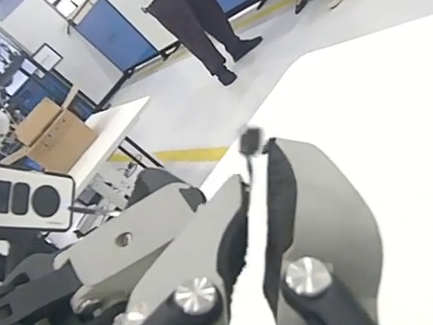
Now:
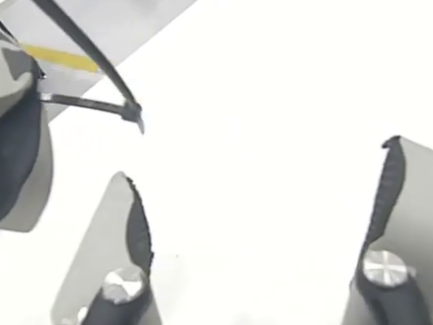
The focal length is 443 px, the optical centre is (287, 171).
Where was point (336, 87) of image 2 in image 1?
[427, 118]
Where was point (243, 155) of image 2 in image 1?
hidden
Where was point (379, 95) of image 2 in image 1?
out of view
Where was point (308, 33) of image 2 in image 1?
[389, 75]
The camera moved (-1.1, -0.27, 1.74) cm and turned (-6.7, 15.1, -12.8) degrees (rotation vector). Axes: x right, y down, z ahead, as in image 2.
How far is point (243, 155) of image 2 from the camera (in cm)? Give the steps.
In image 1: hidden, so can't triangulate
Depth by eye: about 38.7 cm
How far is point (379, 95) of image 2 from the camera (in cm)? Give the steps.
In image 1: out of view, so can't triangulate
Depth by eye: about 37.6 cm
